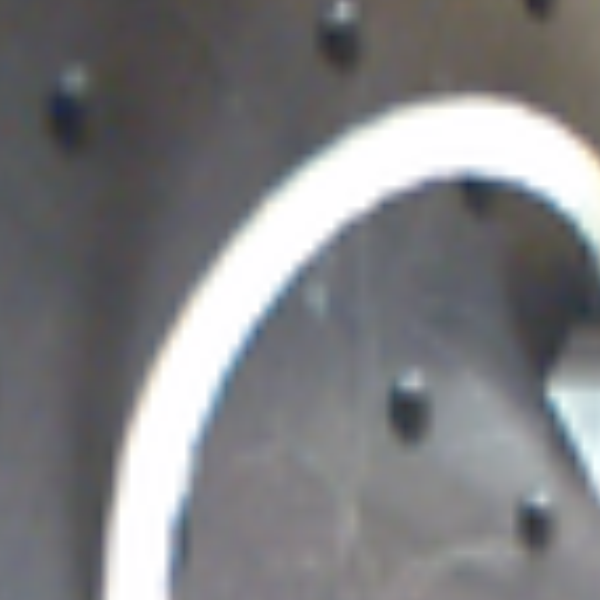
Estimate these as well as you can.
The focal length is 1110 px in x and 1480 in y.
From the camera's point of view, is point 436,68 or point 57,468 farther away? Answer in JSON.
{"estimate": "point 436,68"}
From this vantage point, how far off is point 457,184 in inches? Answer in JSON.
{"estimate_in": 5.6}
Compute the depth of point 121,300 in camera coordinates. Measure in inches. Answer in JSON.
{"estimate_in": 4.6}
